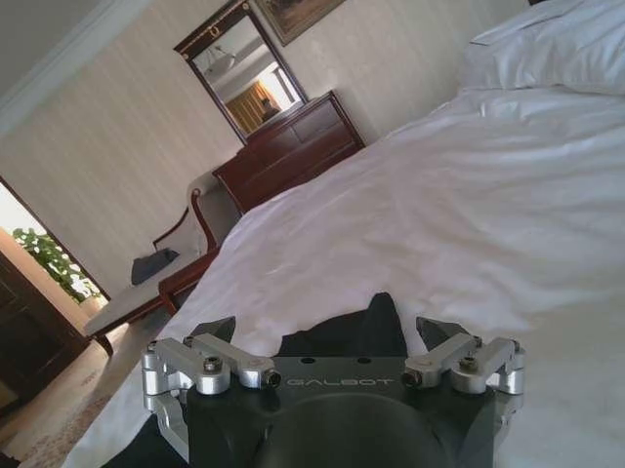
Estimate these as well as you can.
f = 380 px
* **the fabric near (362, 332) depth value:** 43.2 centimeters
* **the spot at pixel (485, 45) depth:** 113.8 centimeters
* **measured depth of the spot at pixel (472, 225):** 51.3 centimeters
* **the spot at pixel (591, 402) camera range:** 24.7 centimeters
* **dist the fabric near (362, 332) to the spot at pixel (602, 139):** 40.9 centimeters
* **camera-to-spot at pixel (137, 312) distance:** 342.0 centimeters
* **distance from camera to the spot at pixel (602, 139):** 50.2 centimeters
